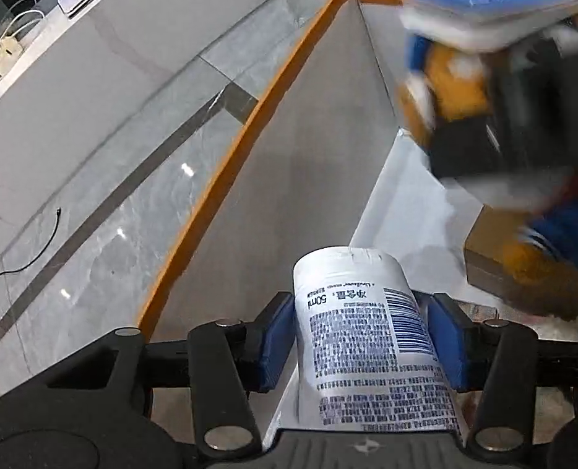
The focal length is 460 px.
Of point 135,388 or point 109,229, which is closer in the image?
point 135,388

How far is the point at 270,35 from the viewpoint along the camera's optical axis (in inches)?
41.58

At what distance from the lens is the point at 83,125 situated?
1.063 metres

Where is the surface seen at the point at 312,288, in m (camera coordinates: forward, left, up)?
(0.144, -0.007, -0.017)

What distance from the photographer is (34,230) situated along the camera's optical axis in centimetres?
108.9

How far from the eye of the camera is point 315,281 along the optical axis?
0.144 meters

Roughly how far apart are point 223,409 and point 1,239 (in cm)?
127.3

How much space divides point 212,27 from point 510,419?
1206 millimetres

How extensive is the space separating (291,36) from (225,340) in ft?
3.413

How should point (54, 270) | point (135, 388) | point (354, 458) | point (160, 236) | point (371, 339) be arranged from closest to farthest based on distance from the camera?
point (354, 458) → point (135, 388) → point (371, 339) → point (160, 236) → point (54, 270)

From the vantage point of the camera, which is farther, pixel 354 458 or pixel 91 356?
pixel 91 356

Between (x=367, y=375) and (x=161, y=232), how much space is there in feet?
2.671

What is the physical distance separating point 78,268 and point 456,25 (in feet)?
3.266

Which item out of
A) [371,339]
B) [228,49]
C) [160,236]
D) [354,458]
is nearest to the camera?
[354,458]

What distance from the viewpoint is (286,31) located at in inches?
40.92

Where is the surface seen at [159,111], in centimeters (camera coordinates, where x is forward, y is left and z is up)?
(108.6, 32.8, 29.6)

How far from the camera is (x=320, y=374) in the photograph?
0.125 meters

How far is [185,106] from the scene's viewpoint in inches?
41.14

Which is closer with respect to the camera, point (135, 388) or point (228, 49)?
point (135, 388)

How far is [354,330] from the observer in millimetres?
128

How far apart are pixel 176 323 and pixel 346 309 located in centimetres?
6.0

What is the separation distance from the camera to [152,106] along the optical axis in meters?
1.104

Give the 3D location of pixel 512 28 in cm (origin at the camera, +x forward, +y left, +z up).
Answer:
(9.2, -5.1, 4.9)
